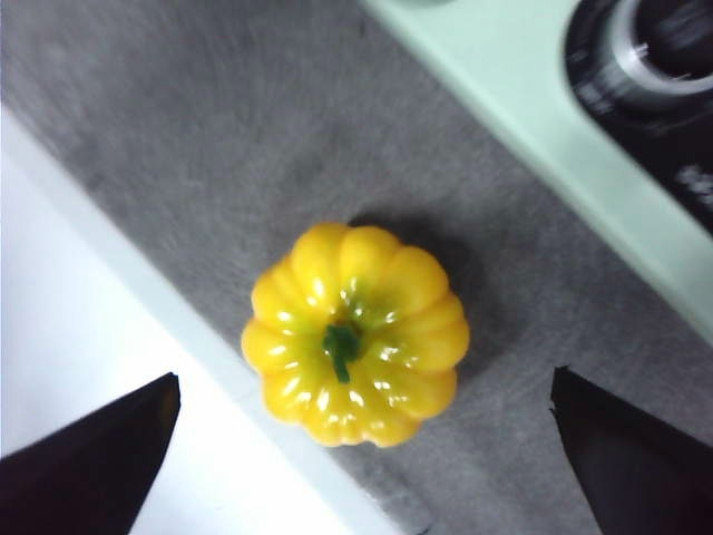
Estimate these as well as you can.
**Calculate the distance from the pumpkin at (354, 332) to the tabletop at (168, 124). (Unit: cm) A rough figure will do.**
14 centimeters

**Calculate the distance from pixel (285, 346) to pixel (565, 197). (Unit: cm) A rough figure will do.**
10 centimeters

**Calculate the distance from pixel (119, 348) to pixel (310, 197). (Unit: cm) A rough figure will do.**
12 centimeters

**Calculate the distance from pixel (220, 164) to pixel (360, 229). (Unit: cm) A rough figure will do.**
9 centimeters

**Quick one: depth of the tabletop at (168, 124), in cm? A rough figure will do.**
23 centimeters

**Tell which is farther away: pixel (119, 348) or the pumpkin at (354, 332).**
pixel (119, 348)

